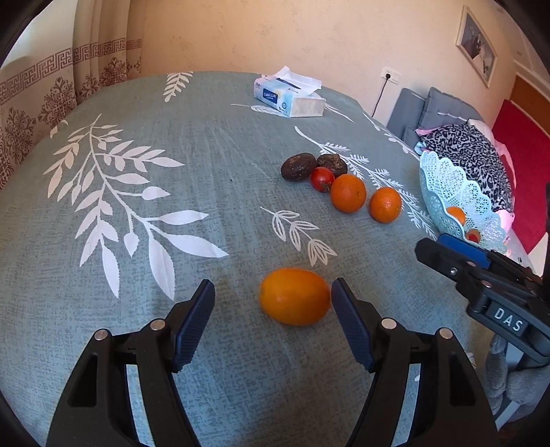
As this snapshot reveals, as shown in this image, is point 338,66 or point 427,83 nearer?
point 338,66

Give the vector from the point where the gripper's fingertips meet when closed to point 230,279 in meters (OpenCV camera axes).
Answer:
(-0.029, 0.001, 0.012)

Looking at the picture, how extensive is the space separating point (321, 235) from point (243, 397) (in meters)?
0.145

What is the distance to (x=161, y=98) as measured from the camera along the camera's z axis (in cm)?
31.9

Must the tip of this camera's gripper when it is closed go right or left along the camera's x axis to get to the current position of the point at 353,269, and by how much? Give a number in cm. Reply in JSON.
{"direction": "right", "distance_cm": 6.9}

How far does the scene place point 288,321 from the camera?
4.53 inches

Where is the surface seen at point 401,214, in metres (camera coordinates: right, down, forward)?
(0.165, -0.017, 0.235)

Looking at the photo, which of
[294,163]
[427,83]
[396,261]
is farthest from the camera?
[427,83]

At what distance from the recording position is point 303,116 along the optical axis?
1.178 feet

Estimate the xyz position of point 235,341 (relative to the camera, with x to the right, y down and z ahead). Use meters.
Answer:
(-0.022, 0.069, 0.114)

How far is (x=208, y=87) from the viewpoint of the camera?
1.220 feet

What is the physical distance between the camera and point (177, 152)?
0.221 metres

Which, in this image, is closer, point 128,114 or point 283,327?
point 283,327

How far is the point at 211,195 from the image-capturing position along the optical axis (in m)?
0.189

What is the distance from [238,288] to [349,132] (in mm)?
360

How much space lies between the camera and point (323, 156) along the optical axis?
0.243m

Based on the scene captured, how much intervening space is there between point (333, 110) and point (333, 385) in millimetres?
517

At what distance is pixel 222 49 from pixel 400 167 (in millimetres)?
1018

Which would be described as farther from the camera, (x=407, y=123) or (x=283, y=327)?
(x=407, y=123)

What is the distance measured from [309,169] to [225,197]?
9.2 centimetres

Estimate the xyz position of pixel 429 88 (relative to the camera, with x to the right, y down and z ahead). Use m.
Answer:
(1.321, -1.170, 1.112)

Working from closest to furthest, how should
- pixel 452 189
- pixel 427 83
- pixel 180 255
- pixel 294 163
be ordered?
pixel 180 255
pixel 294 163
pixel 452 189
pixel 427 83

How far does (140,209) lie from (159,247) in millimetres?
48

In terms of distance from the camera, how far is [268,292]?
11.5cm

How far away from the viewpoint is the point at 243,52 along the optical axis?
2.627ft

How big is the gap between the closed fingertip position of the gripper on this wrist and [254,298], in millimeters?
19

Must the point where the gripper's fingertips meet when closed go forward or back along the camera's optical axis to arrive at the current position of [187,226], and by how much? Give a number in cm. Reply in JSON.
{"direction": "forward", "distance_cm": 3.2}
